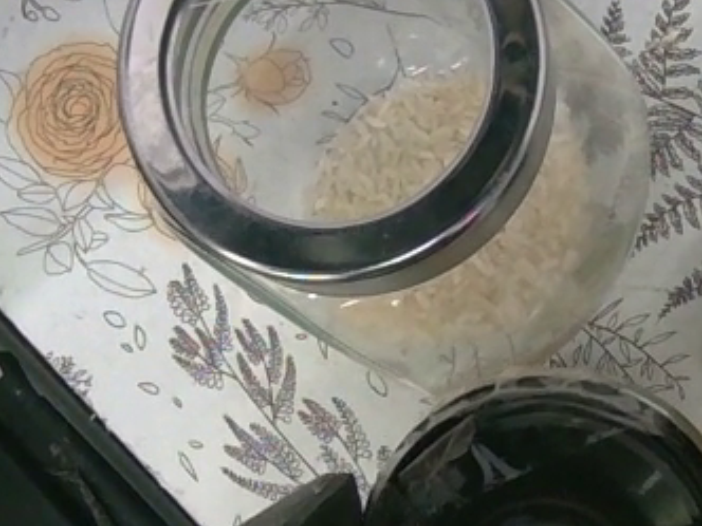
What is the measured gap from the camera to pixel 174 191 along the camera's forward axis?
152 mm

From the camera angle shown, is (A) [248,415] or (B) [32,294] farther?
(B) [32,294]

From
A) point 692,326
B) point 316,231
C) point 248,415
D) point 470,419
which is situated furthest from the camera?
point 248,415

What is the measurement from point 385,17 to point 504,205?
0.432ft

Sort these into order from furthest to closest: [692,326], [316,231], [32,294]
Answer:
[32,294]
[692,326]
[316,231]

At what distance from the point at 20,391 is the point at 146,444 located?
3.9 cm

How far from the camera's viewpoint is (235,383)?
10.11 inches

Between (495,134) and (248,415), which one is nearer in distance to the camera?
(495,134)

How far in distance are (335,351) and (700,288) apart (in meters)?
0.099

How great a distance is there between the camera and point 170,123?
0.509ft

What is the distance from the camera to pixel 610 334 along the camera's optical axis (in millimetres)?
232

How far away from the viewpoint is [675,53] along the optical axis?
0.238m

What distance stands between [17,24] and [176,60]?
15.0 cm

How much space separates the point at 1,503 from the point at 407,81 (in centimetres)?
15.7

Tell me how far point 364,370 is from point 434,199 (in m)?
0.114

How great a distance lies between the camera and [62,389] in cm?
27.1

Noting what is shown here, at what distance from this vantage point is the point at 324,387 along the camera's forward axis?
0.821 ft

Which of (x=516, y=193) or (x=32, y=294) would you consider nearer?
(x=516, y=193)

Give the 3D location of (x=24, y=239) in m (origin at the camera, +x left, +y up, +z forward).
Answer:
(0.088, 0.005, 0.279)

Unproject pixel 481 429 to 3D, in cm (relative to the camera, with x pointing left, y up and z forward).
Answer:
(-1.8, -2.2, 12.1)

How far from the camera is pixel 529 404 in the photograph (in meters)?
0.122

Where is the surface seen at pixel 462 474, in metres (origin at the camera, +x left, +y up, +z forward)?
(-0.015, -0.028, 0.118)

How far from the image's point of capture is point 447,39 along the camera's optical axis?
0.253m
